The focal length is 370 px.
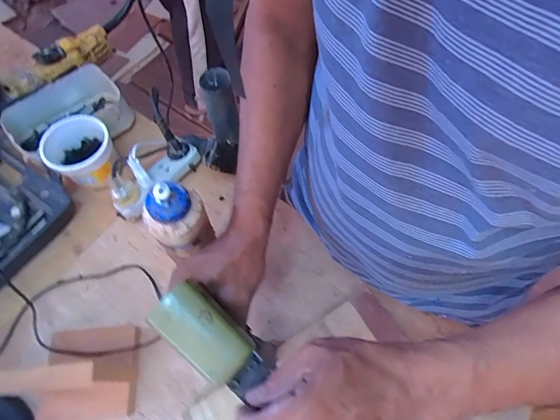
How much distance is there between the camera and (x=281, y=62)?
0.363 m

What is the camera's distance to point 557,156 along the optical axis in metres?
0.176

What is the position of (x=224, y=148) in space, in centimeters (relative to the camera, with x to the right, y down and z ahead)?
(-8.0, -8.9, 53.9)

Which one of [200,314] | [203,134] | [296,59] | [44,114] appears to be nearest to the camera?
[200,314]

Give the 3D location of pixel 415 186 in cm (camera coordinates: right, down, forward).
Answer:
(9.6, -1.6, 25.8)

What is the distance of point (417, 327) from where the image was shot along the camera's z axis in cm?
48.7

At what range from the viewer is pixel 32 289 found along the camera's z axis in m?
0.519

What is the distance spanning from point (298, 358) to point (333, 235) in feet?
0.505

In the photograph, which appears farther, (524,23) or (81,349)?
(81,349)

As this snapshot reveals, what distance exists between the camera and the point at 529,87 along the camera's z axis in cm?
16.9

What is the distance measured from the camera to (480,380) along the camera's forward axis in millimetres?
238

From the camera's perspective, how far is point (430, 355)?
25.4 cm

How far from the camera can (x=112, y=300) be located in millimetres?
504

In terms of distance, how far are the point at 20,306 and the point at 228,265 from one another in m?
0.344

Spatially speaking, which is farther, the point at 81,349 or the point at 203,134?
the point at 203,134

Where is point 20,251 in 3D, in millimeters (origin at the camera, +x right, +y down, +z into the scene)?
(-354, 56, 518)

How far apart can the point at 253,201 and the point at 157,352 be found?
258 mm

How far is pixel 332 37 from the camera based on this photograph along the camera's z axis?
0.764 feet

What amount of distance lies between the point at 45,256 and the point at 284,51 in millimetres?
442

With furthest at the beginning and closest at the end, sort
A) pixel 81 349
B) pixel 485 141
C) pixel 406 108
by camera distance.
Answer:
pixel 81 349 → pixel 406 108 → pixel 485 141

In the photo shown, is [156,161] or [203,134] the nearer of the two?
[156,161]

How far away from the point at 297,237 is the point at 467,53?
15.85 inches

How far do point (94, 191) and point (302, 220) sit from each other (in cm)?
32.5
